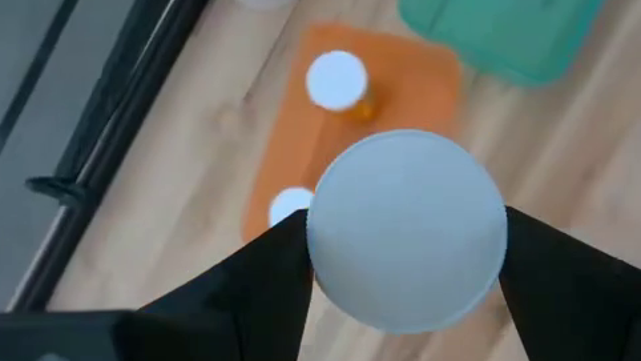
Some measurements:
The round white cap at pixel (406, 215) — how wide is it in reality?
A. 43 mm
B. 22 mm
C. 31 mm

A.

